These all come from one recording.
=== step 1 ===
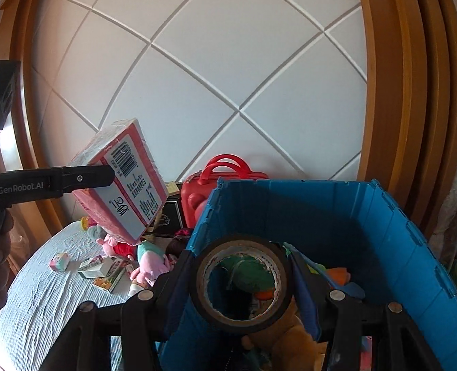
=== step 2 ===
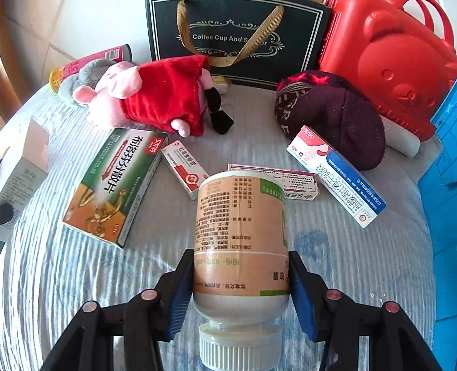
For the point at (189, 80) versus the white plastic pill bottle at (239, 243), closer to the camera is the white plastic pill bottle at (239, 243).
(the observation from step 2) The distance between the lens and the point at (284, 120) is 25.9 centimetres.
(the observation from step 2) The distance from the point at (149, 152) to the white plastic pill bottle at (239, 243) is 18.1 centimetres.
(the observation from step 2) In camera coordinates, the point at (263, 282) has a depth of 8.3 centimetres.
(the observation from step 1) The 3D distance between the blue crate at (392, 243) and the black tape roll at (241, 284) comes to 31.7 centimetres.
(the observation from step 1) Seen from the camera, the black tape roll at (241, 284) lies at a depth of 31.9 centimetres.
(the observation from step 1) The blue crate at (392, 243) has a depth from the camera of 31.6 centimetres.
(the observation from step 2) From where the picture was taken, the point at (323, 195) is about 23.0 centimetres away.
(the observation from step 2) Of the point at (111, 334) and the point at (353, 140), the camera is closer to the point at (111, 334).
